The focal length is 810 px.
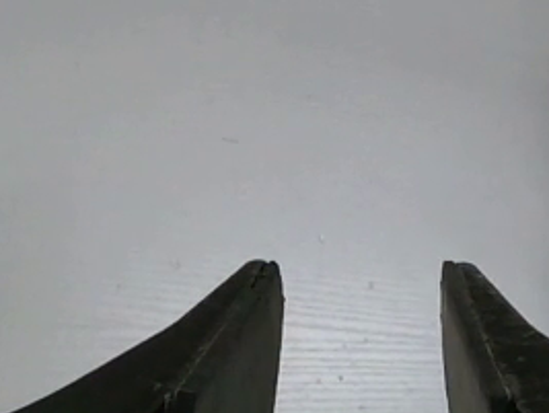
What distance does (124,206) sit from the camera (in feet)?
1.514

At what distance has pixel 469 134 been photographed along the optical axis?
1.848ft

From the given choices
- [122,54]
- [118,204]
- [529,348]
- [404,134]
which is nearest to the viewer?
[529,348]

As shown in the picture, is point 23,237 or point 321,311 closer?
point 23,237

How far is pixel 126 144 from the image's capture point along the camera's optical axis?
0.478m

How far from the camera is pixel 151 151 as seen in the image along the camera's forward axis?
1.580 feet

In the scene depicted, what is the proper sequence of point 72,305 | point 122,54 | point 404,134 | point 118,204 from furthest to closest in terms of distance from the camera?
point 404,134, point 122,54, point 118,204, point 72,305

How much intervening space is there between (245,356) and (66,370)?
1.065ft

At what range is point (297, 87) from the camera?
534 millimetres

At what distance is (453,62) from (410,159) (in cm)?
10.0

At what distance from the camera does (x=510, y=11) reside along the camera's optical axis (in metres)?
0.634

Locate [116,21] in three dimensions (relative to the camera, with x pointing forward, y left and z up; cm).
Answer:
(51.3, 9.6, 11.5)

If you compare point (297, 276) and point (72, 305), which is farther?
point (297, 276)

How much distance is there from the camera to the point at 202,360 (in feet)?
0.321

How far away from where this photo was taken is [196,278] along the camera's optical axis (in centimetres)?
45.7

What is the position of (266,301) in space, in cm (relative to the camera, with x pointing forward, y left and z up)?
(13.1, 0.1, -1.5)

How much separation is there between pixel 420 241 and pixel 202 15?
0.205m

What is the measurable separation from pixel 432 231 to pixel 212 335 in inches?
16.78

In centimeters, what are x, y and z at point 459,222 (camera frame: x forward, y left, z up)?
(52.6, -12.3, -1.1)

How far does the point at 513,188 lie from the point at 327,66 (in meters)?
0.156

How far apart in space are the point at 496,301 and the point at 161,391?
0.051 metres

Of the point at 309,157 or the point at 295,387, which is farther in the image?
the point at 309,157

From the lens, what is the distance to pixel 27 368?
0.411 meters
